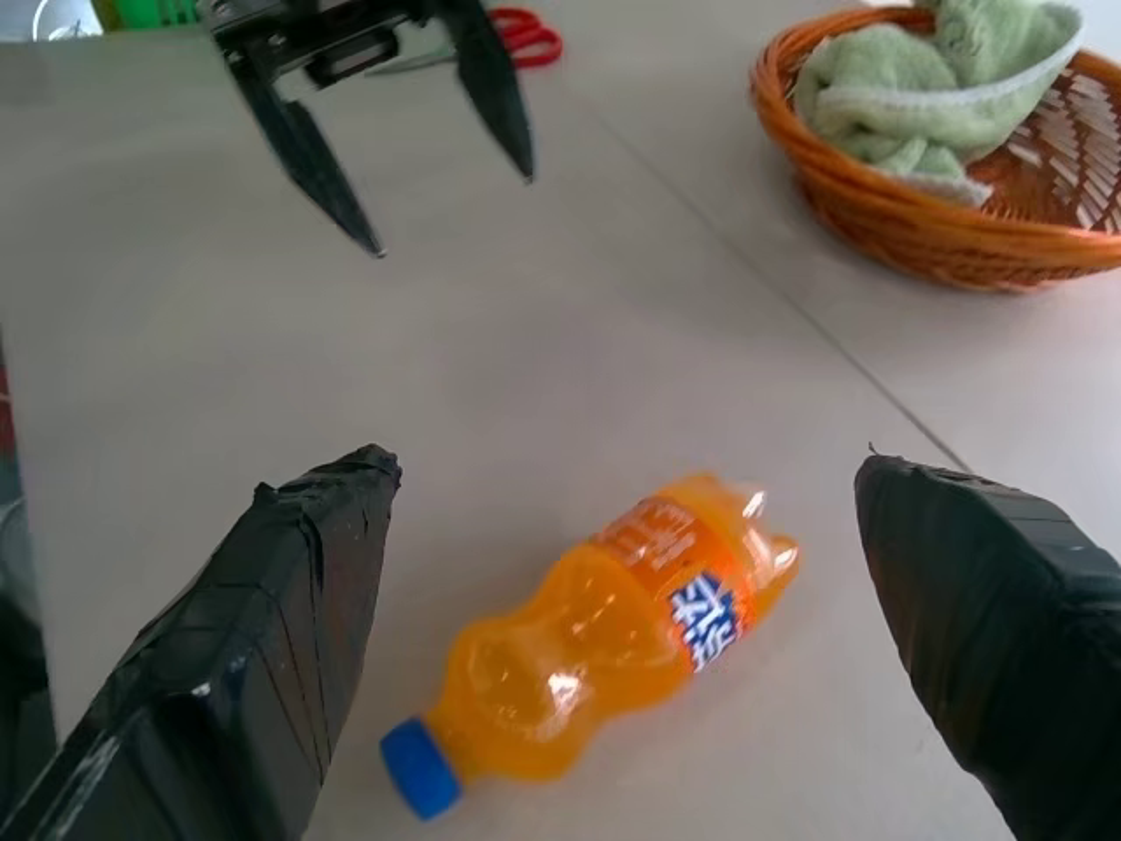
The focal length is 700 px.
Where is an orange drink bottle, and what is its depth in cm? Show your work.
Position in the image: (652, 596)
Edge pixels: (396, 784), (759, 522)
Size in pixels = sqrt((759 - 396)**2 + (784 - 522)**2) = 448 px
Physical size ~ 14.2 cm
Distance = focal length * physical size / size in pixels = 700 * 14.2 / 448 = 22.2 cm
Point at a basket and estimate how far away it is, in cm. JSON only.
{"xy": [1044, 232], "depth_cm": 33.3}
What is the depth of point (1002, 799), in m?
0.070
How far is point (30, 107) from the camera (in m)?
0.460
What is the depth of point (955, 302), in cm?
40.2
